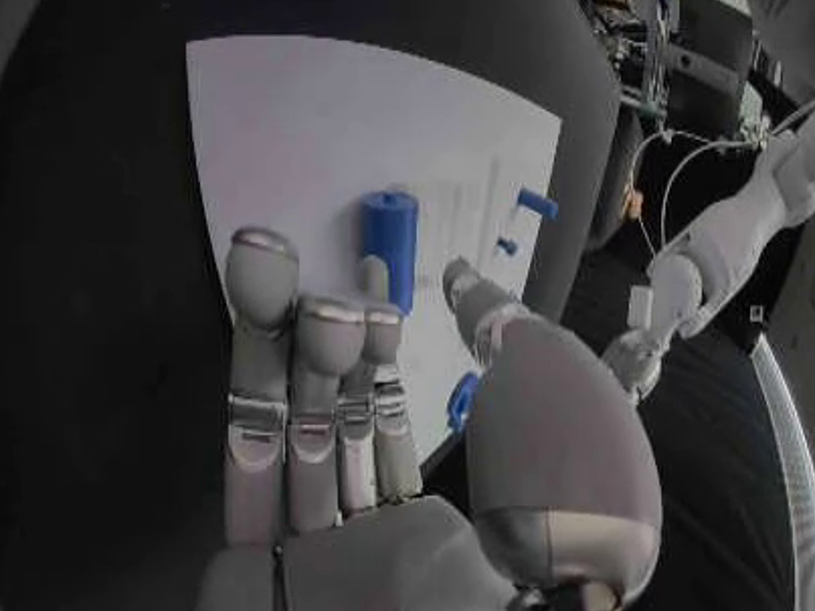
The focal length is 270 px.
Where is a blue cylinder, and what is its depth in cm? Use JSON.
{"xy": [389, 221], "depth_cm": 13.1}
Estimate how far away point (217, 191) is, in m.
0.09
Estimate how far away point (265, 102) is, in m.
0.09
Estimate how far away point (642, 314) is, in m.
0.34
